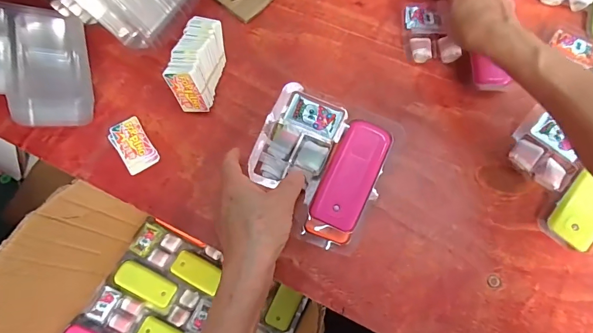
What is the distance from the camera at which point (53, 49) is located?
403 millimetres

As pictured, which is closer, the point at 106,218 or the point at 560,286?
the point at 560,286

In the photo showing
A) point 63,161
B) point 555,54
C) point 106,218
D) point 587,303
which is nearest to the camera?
point 555,54

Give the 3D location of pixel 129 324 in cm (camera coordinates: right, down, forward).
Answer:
(-28.5, 27.5, 64.9)

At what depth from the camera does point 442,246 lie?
334mm

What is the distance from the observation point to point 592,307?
304 mm

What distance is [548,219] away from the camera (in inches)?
12.88

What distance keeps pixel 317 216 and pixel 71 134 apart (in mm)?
275

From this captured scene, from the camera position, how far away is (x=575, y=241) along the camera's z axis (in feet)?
1.029

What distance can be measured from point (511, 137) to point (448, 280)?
171 mm

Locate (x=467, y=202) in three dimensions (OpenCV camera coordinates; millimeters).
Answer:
(180, 38, 348)

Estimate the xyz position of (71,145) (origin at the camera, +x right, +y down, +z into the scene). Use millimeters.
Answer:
(-233, -22, 397)

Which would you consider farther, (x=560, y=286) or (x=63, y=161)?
(x=63, y=161)

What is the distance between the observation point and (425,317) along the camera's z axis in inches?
12.43

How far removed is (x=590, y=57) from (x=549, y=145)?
0.132m

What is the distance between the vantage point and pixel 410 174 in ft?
1.177

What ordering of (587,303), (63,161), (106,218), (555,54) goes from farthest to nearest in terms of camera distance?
(106,218) > (63,161) > (587,303) > (555,54)

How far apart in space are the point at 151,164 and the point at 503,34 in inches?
14.45

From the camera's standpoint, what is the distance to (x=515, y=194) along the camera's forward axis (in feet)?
1.133

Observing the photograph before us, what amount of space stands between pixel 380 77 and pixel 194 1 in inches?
9.12

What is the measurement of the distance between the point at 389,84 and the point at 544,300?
0.891 feet

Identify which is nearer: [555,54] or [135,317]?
[555,54]

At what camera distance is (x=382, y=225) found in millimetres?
345
